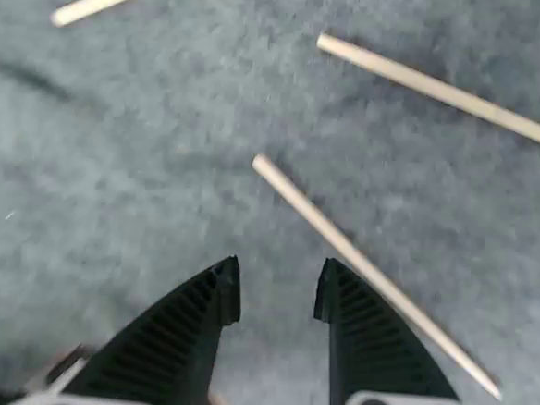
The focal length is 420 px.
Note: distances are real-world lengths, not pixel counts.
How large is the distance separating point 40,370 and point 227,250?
5.36 inches

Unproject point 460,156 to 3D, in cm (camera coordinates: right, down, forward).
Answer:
(8.1, -1.9, 17.8)

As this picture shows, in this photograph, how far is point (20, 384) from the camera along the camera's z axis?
0.243 meters

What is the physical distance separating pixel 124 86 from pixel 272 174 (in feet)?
0.231

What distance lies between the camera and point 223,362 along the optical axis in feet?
0.758

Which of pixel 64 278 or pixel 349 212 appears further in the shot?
pixel 64 278

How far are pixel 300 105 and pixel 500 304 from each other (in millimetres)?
142

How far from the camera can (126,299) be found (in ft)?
0.705

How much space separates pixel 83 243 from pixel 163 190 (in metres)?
0.050

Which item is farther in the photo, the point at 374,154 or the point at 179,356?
the point at 374,154

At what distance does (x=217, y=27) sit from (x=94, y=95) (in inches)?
2.30

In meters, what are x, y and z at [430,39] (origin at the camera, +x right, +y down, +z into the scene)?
(0.061, -0.062, 0.160)

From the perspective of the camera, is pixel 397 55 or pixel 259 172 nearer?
pixel 397 55

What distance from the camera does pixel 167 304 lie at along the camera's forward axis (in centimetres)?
10.5

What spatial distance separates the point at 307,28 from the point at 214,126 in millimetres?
54

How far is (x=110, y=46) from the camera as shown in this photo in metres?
0.166

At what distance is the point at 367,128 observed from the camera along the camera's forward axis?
174 millimetres

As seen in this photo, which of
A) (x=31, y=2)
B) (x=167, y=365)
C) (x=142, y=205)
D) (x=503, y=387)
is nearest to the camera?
(x=167, y=365)

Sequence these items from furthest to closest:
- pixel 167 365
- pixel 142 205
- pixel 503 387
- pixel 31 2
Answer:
pixel 503 387
pixel 142 205
pixel 31 2
pixel 167 365

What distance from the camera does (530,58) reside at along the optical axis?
16.1 cm

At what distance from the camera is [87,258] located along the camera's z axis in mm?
206

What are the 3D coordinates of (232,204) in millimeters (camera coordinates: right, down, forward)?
(-17, 1, 191)

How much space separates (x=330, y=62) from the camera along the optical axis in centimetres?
16.5
